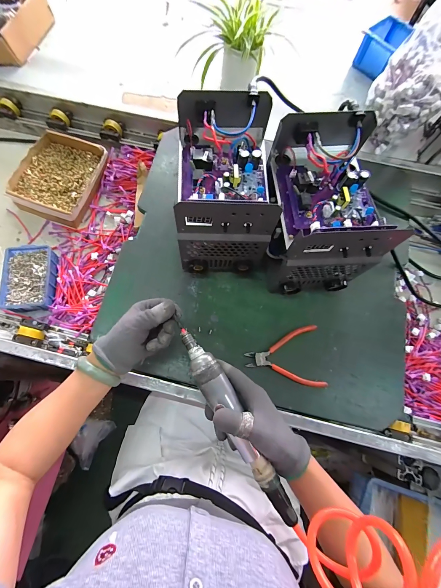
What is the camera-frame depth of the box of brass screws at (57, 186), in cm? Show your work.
Opposite edges: (72, 136), (40, 217)
Physical size across the view: about 22.2 cm
Size in the image = sqrt((72 - 40)^2 + (217 - 136)^2) = 87 px
Focal length: about 260 px
Depth = focal length * physical size / size in the image = 260 * 22.2 / 87 = 66.3 cm
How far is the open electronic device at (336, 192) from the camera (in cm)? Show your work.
Opposite edges: (338, 110), (338, 290)
Physical size across the view: about 31.9 cm
Size in the image = 290 - 110 = 180 px
Depth = focal length * physical size / size in the image = 260 * 31.9 / 180 = 46.1 cm
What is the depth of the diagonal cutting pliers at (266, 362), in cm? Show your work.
Opposite edges: (244, 355), (327, 386)
Physical size across the view: about 16.4 cm
Size in the image = sqrt((327 - 244)^2 + (386 - 355)^2) = 89 px
Depth = focal length * physical size / size in the image = 260 * 16.4 / 89 = 47.9 cm
